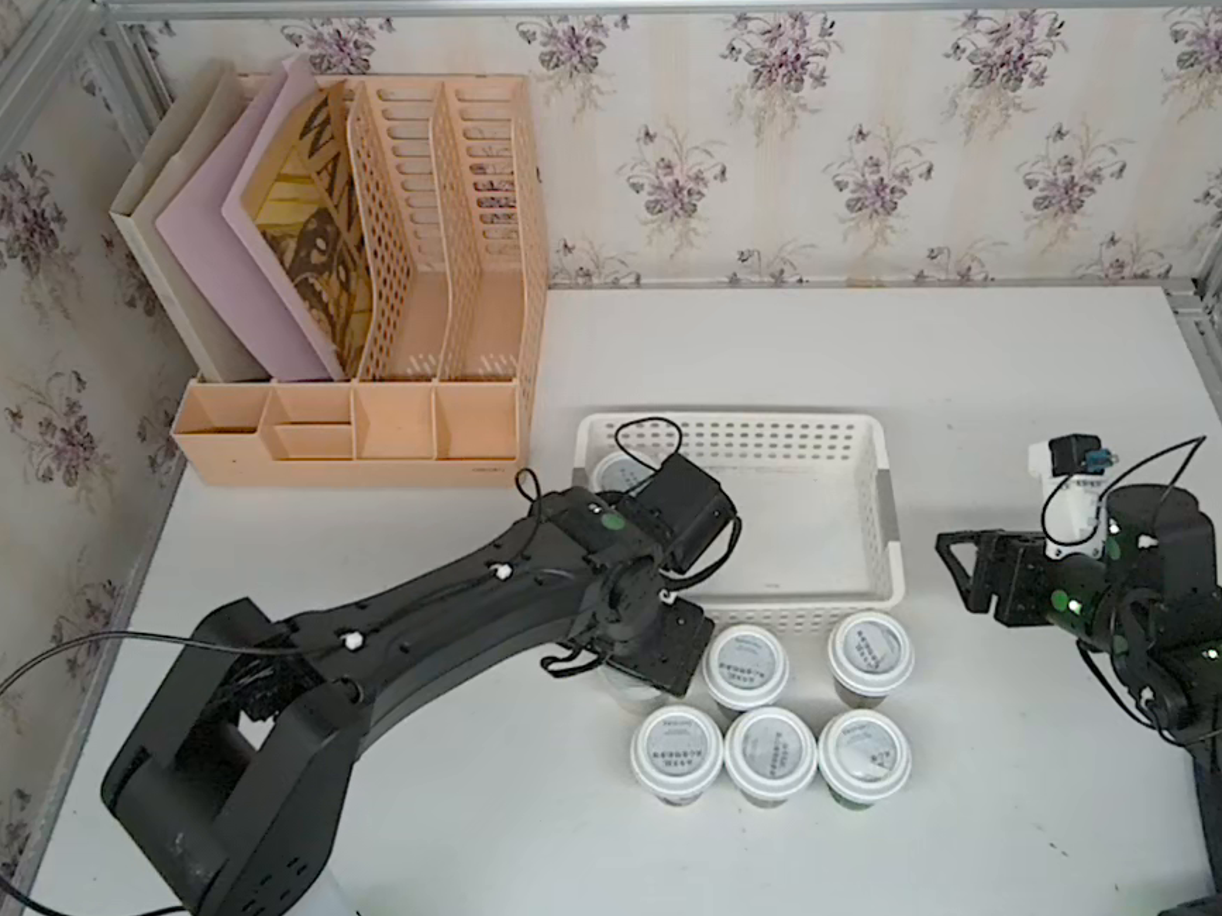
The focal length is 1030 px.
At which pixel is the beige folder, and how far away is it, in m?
(206, 331), 0.963 m
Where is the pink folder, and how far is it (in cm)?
(247, 286), 93.5 cm
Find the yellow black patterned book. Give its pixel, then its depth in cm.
(331, 279), 103.6 cm
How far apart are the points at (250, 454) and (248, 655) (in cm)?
59.3
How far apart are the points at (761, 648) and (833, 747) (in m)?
0.101
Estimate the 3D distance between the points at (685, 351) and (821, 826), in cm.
53.2
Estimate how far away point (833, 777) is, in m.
0.796
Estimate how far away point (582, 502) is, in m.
0.645
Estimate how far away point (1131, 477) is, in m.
0.742
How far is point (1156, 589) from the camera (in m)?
0.659
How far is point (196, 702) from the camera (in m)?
0.461
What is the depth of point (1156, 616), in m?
0.654
